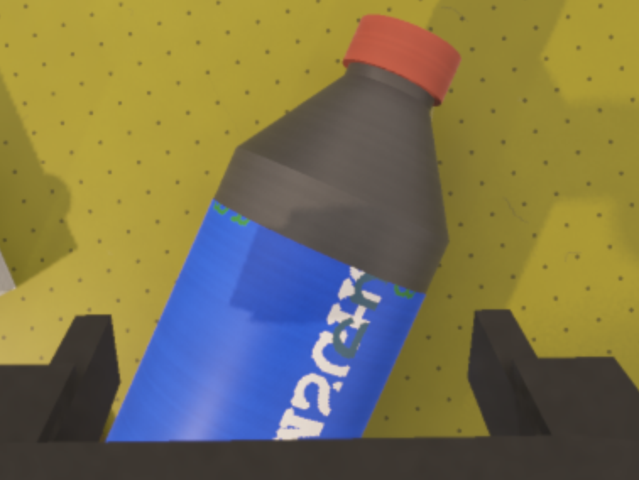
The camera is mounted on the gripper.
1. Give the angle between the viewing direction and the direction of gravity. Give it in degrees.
3
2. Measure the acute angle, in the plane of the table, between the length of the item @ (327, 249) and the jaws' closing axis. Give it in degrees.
65
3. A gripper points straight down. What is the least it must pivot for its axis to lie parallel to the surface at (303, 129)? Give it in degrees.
43
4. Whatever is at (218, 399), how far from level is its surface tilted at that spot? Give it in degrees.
9
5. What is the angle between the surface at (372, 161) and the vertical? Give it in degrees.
56
